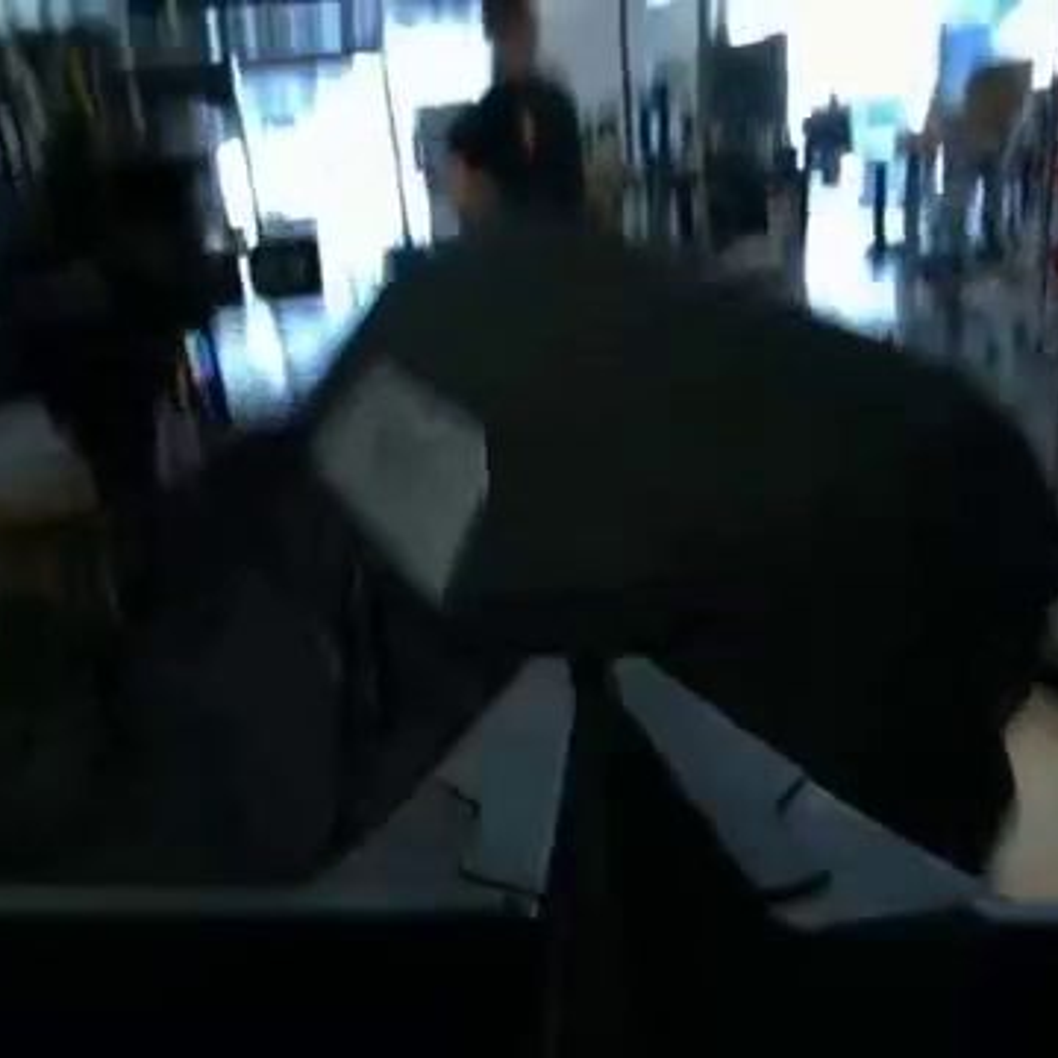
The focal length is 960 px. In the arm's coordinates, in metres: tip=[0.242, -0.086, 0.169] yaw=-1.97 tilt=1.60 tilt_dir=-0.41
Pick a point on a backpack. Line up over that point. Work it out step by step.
Backpack: pixel (721, 504)
Where the gripper would land: below the image
Error right in the image ~ 0.041 m
Error up in the image ~ 0.107 m
Image right, in the arm's axes = (cos(yaw), sin(yaw)) = (cos(-1.97), sin(-1.97)) = (-0.389, -0.921)
Image up, in the arm's axes = (-sin(yaw), cos(yaw)) = (0.921, -0.389)
Move = error right * image right + error up * image up = 0.041 * (-0.389, -0.921) + 0.107 * (0.921, -0.389) = (0.083, -0.079) m
Target = tip + move = (0.242, -0.086) + (0.083, -0.079) = (0.325, -0.165) m
Distance to move = sqrt(0.083**2 + (-0.079)**2) = 0.115 m
Lined up already (within 0.02 m)? 0.115 >= 0.02, so no
